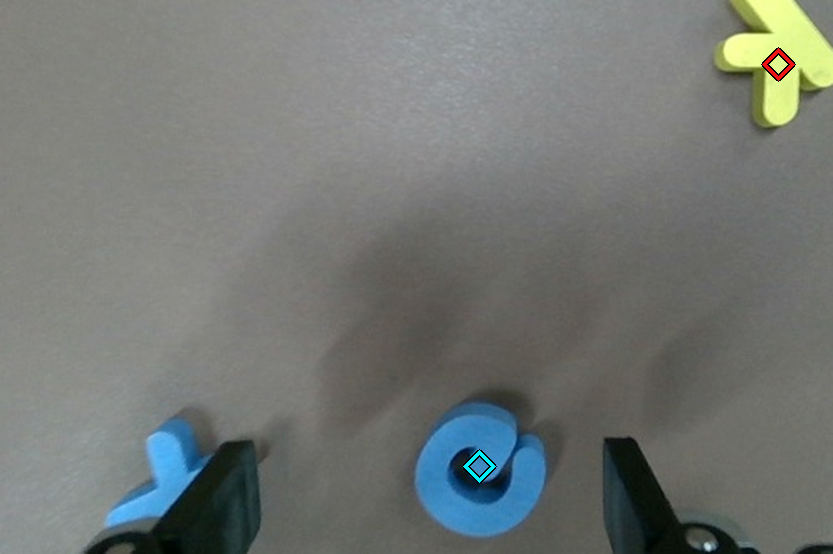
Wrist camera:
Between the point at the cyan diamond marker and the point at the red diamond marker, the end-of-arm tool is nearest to the point at the cyan diamond marker.
